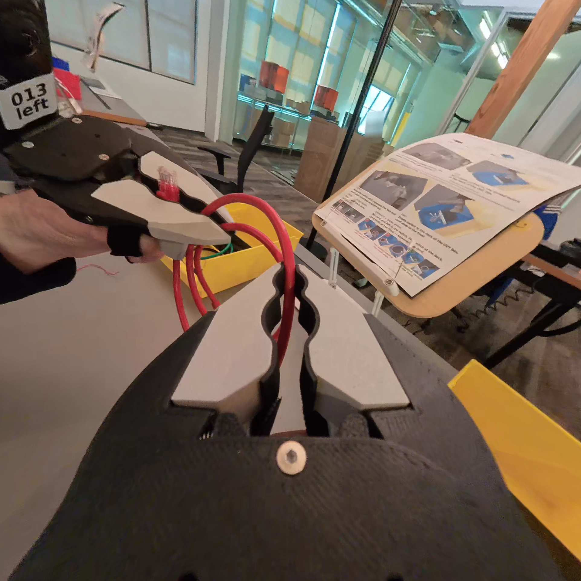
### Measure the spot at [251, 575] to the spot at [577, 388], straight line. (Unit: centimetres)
288.9 centimetres.

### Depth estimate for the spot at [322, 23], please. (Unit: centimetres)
476.9 centimetres.

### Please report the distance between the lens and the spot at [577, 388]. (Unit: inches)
72.0 inches.

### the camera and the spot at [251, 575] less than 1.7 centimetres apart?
No.

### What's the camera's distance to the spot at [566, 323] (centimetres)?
269.8 centimetres.

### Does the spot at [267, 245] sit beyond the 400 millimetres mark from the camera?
No.

